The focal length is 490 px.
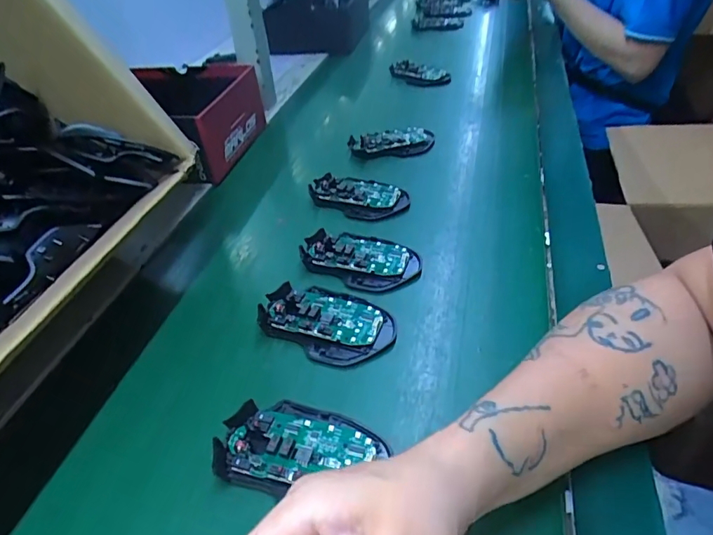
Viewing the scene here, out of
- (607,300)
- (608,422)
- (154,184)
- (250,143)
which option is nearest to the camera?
(608,422)

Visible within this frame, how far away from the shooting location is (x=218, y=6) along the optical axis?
2.869ft

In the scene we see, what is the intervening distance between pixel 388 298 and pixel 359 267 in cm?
4.5

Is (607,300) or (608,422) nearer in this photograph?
(608,422)

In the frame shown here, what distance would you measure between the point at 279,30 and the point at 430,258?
0.861 m

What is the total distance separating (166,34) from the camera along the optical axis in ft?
3.370

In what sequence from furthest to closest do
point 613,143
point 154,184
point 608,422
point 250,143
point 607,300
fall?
point 613,143 > point 250,143 > point 154,184 > point 607,300 > point 608,422

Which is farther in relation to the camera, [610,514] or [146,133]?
[146,133]

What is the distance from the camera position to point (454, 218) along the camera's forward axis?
1.740 ft

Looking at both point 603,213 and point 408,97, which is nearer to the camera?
point 603,213

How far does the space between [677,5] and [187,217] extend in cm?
86.2

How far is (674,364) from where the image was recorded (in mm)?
284

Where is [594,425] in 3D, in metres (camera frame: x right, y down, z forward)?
(0.135, 0.089, 0.277)

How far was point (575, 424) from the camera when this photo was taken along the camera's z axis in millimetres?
269

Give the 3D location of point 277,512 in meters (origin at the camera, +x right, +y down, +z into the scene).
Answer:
(-0.035, 0.109, 0.219)

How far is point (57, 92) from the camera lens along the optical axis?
0.419m

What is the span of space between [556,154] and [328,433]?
1.601 feet

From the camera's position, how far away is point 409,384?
37.1cm

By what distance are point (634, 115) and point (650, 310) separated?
0.901 m

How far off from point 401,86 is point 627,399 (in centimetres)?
67.2

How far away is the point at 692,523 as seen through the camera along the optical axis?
388 millimetres

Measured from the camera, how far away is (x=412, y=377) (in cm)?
37.6

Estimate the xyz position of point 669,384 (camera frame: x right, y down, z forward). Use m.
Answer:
(0.181, 0.068, 0.284)
